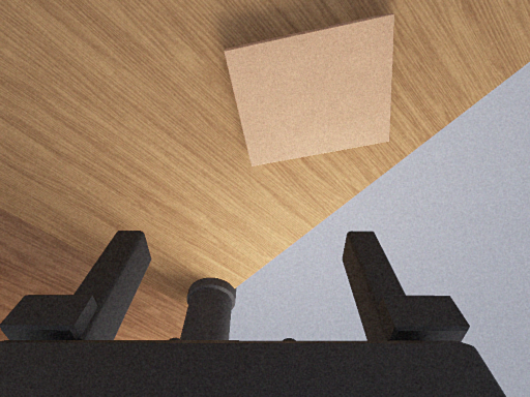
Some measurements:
The fingertips would come level with the box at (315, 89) after a forward move of 9.4 inches.
The side of the gripper that the box is on is the right.
Measured from the fingertips, the surface at (229, 145) is 10.6 inches away.
The approach-axis offset between the TCP and the surface at (501, 57) is 10.6 inches.
To line up with the surface at (501, 57), the gripper must shift right.
To grasp the surface at (200, 62), the jaws have to slide left.
